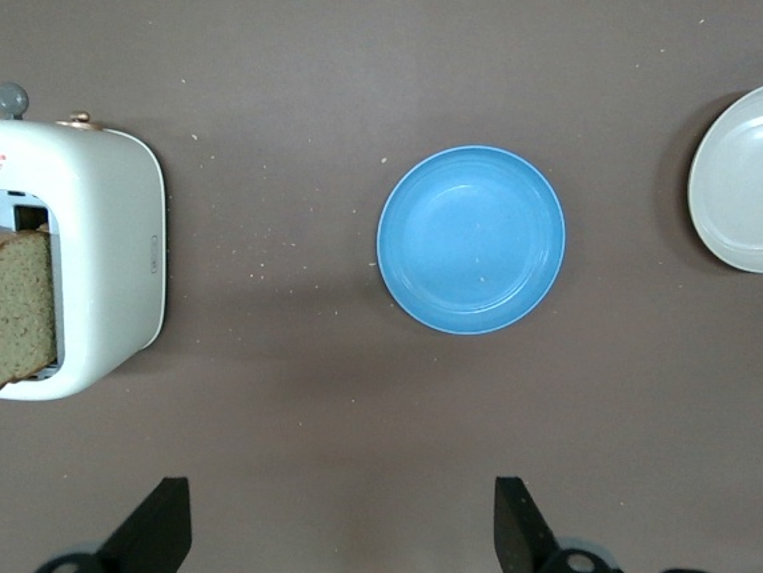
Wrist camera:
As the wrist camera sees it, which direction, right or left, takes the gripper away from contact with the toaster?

right

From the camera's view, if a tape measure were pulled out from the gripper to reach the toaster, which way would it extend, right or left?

left

